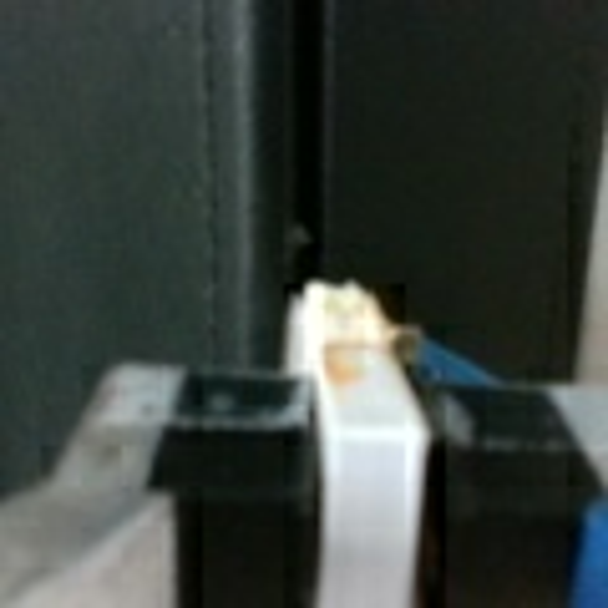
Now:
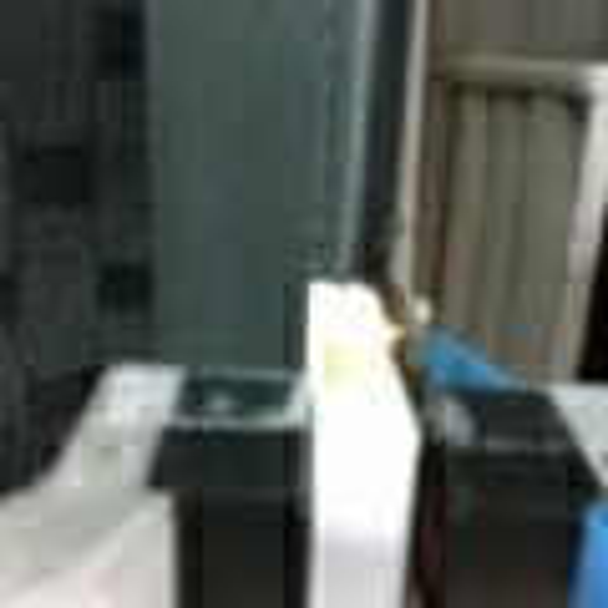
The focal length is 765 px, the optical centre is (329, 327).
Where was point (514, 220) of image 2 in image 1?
hidden
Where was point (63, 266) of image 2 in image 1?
out of view
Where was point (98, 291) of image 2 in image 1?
out of view
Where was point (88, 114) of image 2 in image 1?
out of view
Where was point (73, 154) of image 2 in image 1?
out of view
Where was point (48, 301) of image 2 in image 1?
out of view
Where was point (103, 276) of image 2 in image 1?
out of view
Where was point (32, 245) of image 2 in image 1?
out of view
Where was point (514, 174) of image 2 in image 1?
hidden
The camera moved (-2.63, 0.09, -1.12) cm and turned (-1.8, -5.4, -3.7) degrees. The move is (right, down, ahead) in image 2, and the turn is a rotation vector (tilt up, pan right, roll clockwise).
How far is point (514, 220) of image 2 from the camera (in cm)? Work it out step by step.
Match in image 1: hidden, so can't triangulate
Depth by eye ~ 35.3 cm
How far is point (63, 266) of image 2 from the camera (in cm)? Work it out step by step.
Match in image 1: out of view, so can't triangulate
Depth by eye ~ 37.7 cm
